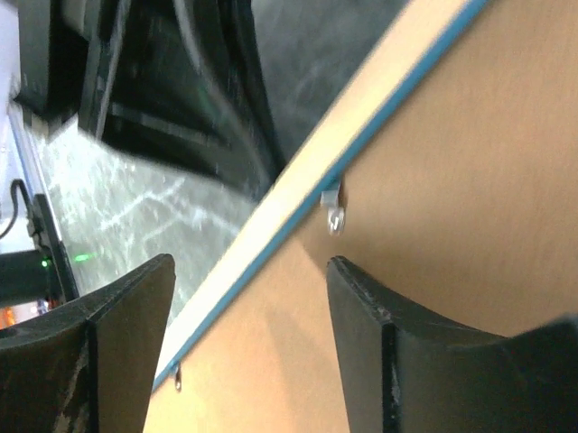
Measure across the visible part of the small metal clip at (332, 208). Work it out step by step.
Physical span ≈ 1.8 cm
Edge pixels: (329, 188), (337, 233)
Span in pixels = √((337 − 329)² + (233 − 188)²) = 46 px
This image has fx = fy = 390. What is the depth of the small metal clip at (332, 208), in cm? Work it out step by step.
Depth = focal length × physical span / span in pixels = 390 × 1.8 / 46 = 15.3 cm
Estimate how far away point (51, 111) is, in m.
0.14
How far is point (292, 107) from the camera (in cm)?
17.7
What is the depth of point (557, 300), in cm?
10.5
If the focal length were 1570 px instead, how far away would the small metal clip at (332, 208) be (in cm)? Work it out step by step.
Depth = focal length × physical span / span in pixels = 1570 × 1.8 / 46 = 61.4 cm
